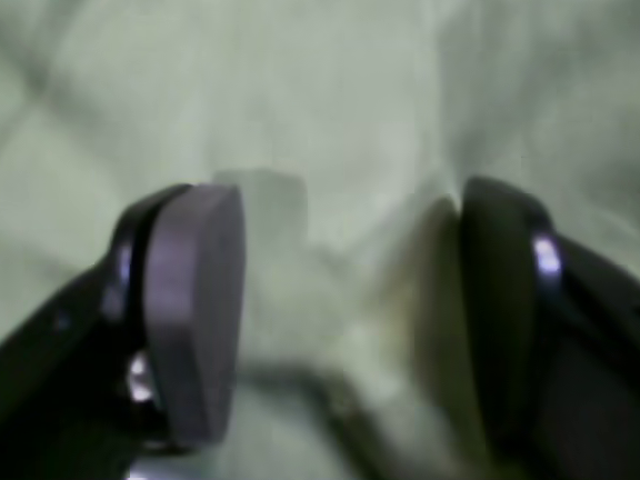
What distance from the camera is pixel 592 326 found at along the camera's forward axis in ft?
0.252

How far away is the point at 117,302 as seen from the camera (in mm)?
82

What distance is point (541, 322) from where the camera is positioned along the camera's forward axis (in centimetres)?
8.3

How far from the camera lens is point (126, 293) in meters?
0.083

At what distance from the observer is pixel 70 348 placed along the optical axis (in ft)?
0.245

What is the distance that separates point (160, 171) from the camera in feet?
0.396

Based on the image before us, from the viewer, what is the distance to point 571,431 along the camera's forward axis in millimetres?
82

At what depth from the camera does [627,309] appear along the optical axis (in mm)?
74
